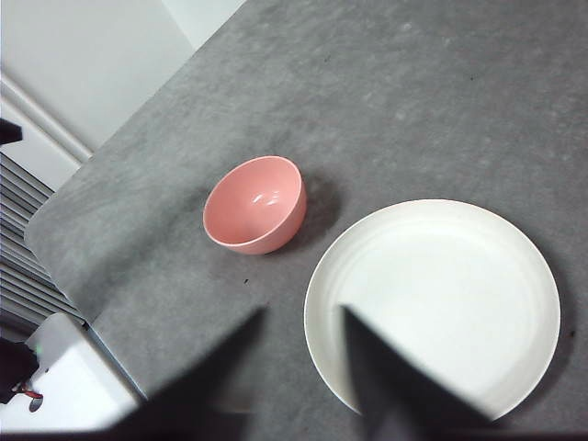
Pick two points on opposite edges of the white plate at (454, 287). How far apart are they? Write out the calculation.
True size ≈ 20.0 cm
Edges: (305, 301), (559, 313)
Size in pixels = √((559 - 305)² + (313 - 301)²) = 254 px
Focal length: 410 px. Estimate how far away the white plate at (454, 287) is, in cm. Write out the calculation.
Distance = focal length × true size / size in pixels = 410 × 20.0 / 254 = 32.3 cm
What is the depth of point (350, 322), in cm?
10.8
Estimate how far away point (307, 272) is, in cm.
43.3
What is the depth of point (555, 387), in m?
0.29
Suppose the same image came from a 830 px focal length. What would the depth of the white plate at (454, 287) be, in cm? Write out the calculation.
Distance = focal length × true size / size in pixels = 830 × 20.0 / 254 = 65.4 cm
